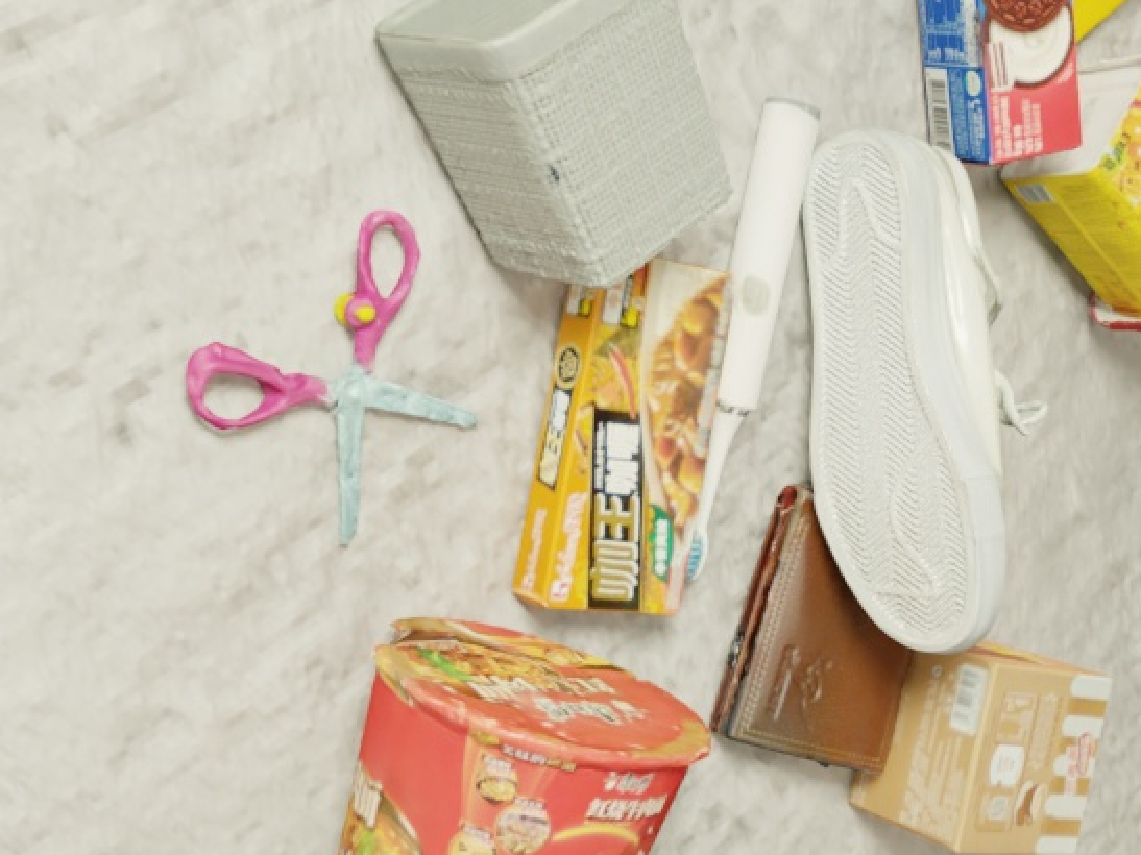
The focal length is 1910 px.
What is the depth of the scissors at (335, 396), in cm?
73.7
